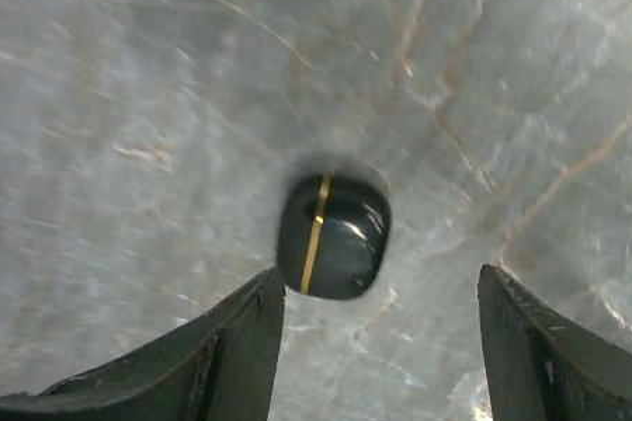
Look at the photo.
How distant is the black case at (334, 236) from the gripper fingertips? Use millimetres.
68 millimetres
